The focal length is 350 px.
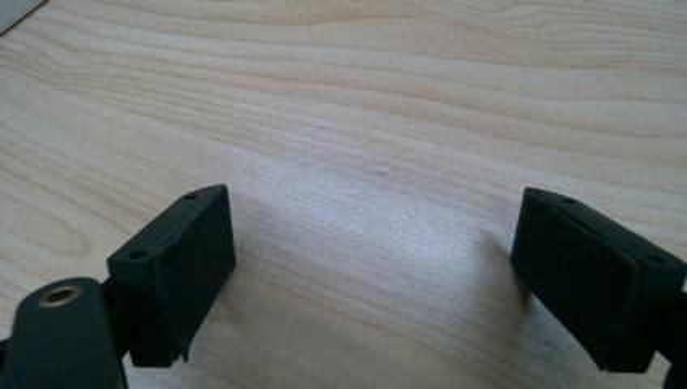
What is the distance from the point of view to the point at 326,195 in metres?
0.111

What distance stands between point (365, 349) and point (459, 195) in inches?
2.14

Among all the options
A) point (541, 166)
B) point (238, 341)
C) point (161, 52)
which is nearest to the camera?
point (238, 341)

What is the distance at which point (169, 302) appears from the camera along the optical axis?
0.062 meters

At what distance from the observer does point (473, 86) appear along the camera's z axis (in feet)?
0.433

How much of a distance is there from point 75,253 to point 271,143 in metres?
0.066

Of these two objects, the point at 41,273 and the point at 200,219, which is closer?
the point at 200,219

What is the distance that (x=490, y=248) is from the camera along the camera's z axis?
103 mm

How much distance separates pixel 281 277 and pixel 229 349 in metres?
0.022

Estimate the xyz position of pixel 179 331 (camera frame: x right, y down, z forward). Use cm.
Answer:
(-3.1, 2.6, 6.6)

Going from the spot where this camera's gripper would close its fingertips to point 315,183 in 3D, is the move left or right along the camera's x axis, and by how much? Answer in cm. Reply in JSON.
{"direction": "left", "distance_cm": 1.8}

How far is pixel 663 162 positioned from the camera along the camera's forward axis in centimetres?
11.7

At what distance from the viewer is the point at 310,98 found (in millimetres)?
129

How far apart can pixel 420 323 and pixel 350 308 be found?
1.9cm

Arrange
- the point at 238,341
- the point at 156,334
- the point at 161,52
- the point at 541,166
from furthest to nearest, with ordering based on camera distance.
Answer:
the point at 161,52 > the point at 541,166 > the point at 238,341 > the point at 156,334

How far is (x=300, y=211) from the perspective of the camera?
0.108 metres

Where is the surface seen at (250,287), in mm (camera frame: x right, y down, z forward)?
(-26, 26, 98)

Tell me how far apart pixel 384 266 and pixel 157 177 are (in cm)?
7.7

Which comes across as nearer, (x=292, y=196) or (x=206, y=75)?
(x=292, y=196)

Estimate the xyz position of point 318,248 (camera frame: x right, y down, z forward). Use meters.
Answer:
(-0.007, 0.016, 0.103)

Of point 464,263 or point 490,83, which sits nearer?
point 464,263

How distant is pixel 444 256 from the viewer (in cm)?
10.2

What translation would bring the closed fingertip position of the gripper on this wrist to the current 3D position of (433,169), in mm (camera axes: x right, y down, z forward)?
(21, -15, 3)

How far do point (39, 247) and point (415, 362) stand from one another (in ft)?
0.367

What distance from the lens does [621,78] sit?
5.29 inches

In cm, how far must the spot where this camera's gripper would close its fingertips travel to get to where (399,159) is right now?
2.1

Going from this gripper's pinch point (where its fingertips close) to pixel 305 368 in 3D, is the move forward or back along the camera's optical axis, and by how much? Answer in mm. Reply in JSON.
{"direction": "back", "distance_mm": 24}
